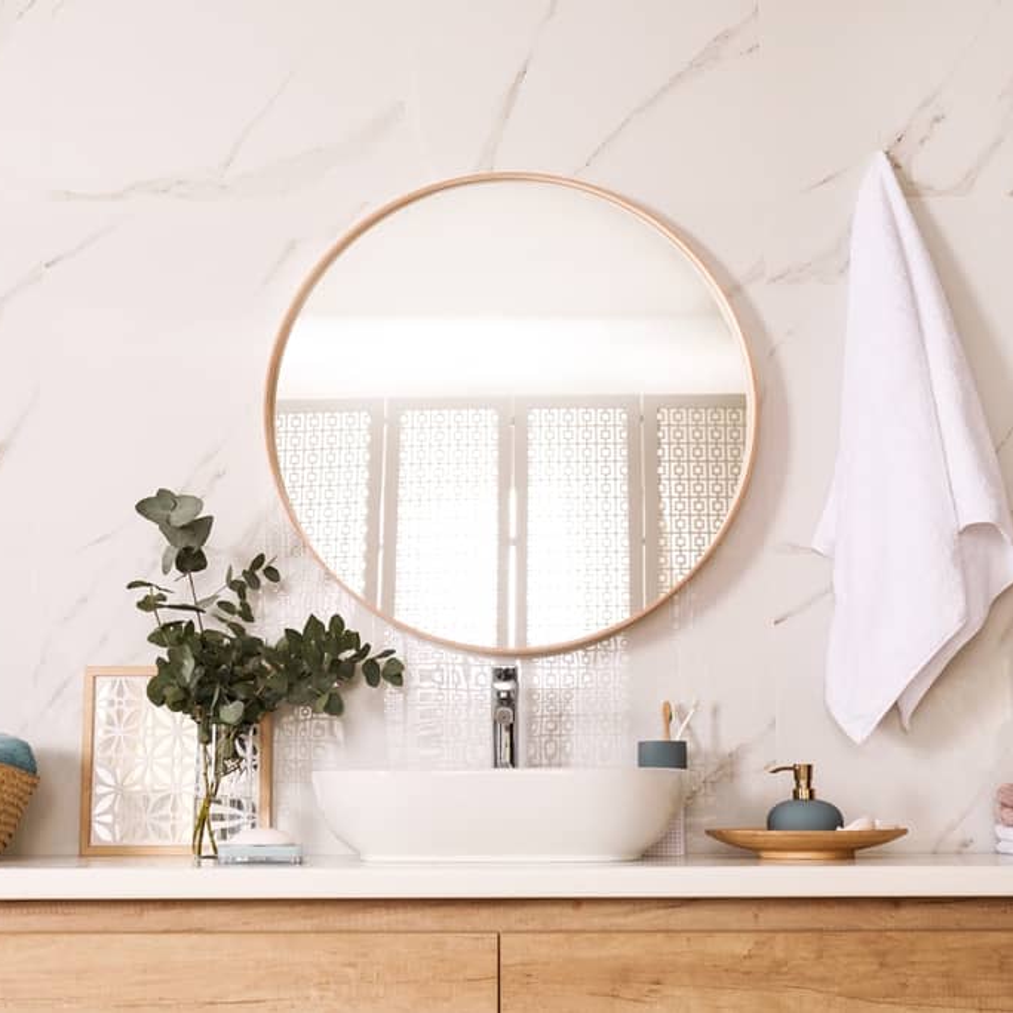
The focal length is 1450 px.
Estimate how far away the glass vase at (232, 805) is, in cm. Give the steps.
Edges: (268, 717), (196, 861)
Actual size ≈ 22.4 cm
Size in the image = √((268 - 196)² + (861 - 717)²) = 161 px
Distance from the camera = focal length · actual size / size in the image = 1450 · 22.4 / 161 = 201.7 cm
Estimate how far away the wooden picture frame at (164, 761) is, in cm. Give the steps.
Edges: (80, 761), (274, 761)
Actual size ≈ 27.5 cm
Size in the image = 274 - 80 = 194 px
Distance from the camera = focal length · actual size / size in the image = 1450 · 27.5 / 194 = 205.5 cm
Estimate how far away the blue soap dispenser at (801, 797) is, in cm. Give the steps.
Edges: (766, 817), (843, 817)
Actual size ≈ 10.0 cm
Size in the image = 843 - 766 = 77 px
Distance from the camera = focal length · actual size / size in the image = 1450 · 10.0 / 77 = 188.3 cm
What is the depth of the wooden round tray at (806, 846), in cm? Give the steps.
Edges: (707, 835), (907, 833)
Actual size ≈ 25.5 cm
Size in the image = √((907 - 707)² + (835 - 833)²) = 200 px
Distance from the camera = focal length · actual size / size in the image = 1450 · 25.5 / 200 = 184.9 cm
